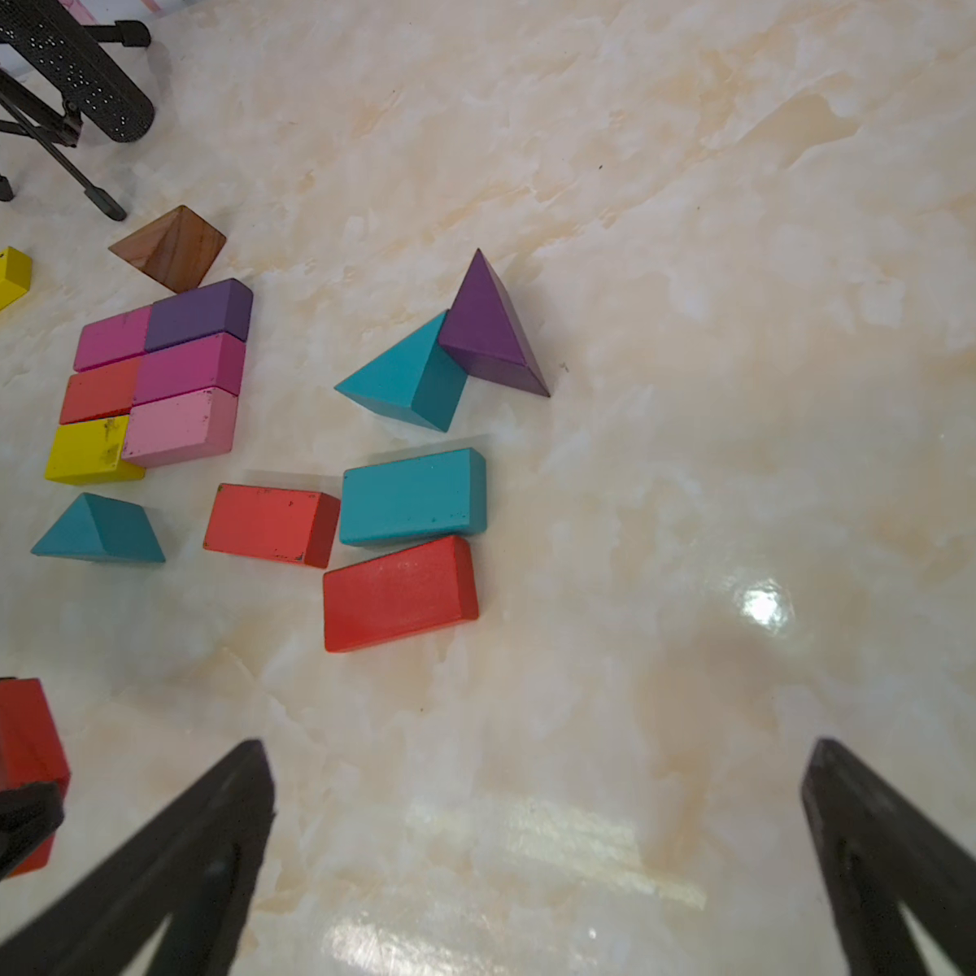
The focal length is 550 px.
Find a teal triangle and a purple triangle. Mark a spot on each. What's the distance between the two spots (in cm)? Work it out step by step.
Teal triangle: at (406, 377), depth ≈ 21.7 cm
Purple triangle: at (491, 335), depth ≈ 21.0 cm
Difference in the image plane ≈ 3.7 cm
Depth difference = 21.7 - 21.0 = 0.7 cm
Total distance = √(difference in the image plane² + depth difference²) = √(3.7² + 0.7²) = 3.8 cm
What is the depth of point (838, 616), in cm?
17.1
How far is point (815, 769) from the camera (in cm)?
9.2
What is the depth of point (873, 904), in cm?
8.1
